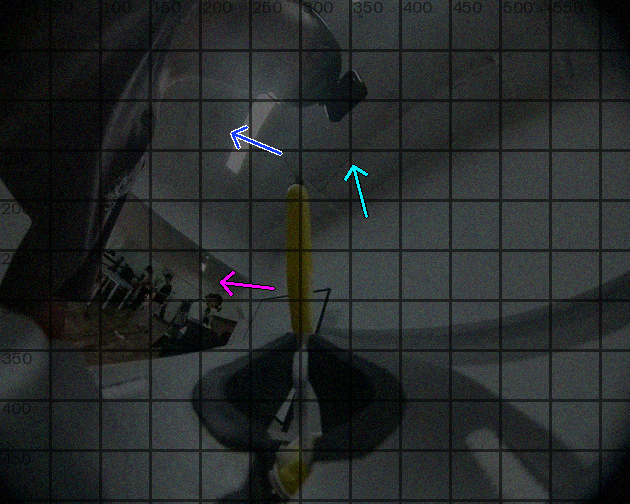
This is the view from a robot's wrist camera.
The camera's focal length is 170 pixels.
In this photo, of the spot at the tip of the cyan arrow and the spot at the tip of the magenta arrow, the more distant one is the spot at the tip of the magenta arrow.
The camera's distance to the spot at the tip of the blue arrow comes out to 7.6 ft.
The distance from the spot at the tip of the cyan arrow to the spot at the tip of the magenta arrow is 26.4 ft.
